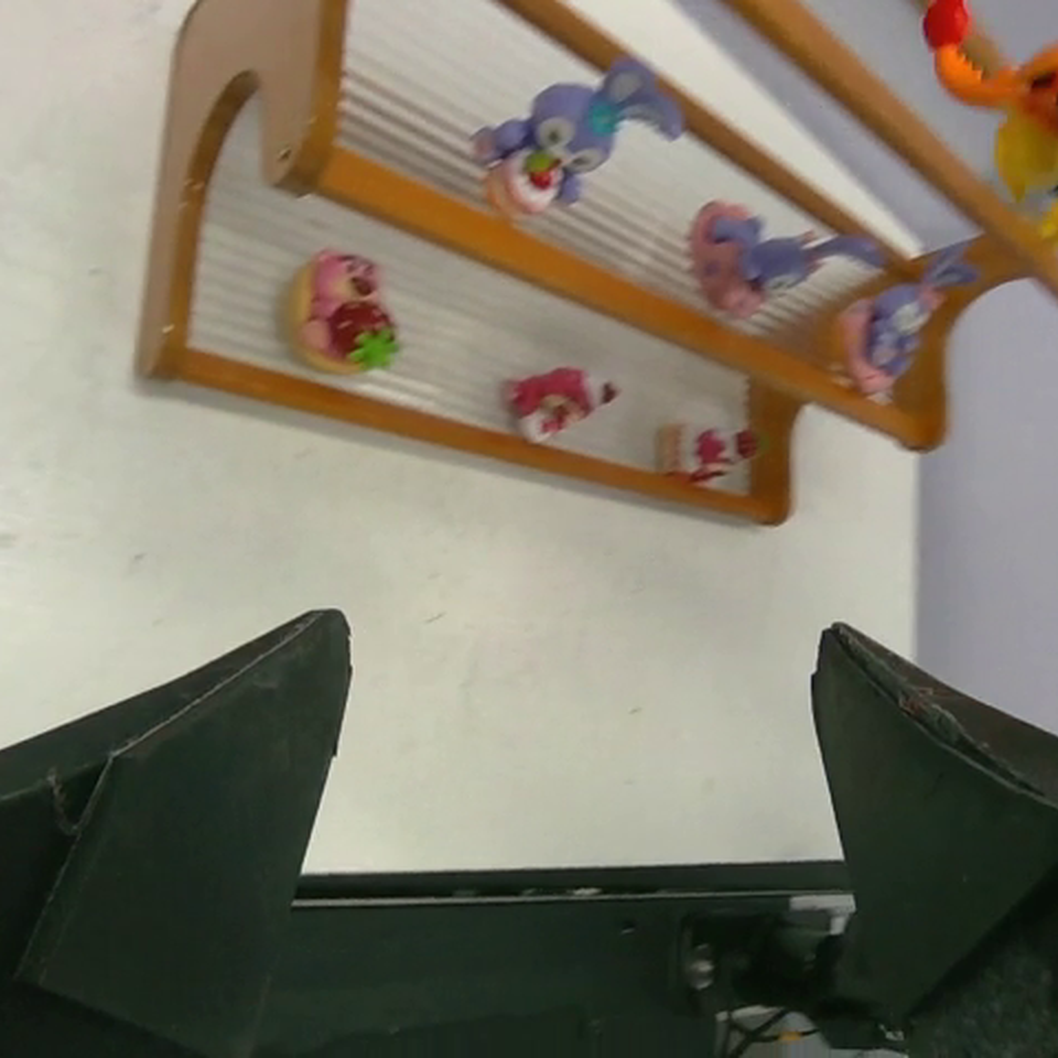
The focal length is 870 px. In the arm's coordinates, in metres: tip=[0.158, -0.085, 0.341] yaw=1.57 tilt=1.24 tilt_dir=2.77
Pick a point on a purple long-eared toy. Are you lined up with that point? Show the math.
Purple long-eared toy: pixel (569, 131)
Spot straight below the gripper: (60, 671)
Error right in the image ≈ 0.101 m
Error up in the image ≈ 0.209 m
Image right, in the arm's axes = (cos(yaw), sin(yaw)) = (cos(1.57), sin(1.57)) = (0.001, 1.000)
Image up, in the arm's axes = (-sin(yaw), cos(yaw)) = (-1.000, 0.001)
Move = error right × image right + error up × image up = 0.101 × (0.001, 1.000) + 0.209 × (-1.000, 0.001) = (-0.209, 0.101) m
New position = tip + move = (0.158, -0.085) + (-0.209, 0.101) = (-0.051, 0.016) m
Length of the move = √((-0.209)² + 0.101²) = 0.232 m
Lined up (within 0.02 m)? 0.232 ≥ 0.02, so no
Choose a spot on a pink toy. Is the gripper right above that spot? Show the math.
Pink toy: pixel (558, 397)
Spot straight below the gripper: (60, 671)
Error right in the image ≈ 0.234 m
Error up in the image ≈ 0.172 m
Image right, in the arm's axes = (cos(yaw), sin(yaw)) = (cos(1.57), sin(1.57)) = (0.001, 1.000)
Image up, in the arm's axes = (-sin(yaw), cos(yaw)) = (-1.000, 0.001)
Move = error right × image right + error up × image up = 0.234 × (0.001, 1.000) + 0.172 × (-1.000, 0.001) = (-0.172, 0.234) m
New position = tip + move = (0.158, -0.085) + (-0.172, 0.234) = (-0.014, 0.149) m
Length of the move = √((-0.172)² + 0.234²) = 0.290 m
Lined up (within 0.02 m)? 0.290 ≥ 0.02, so no
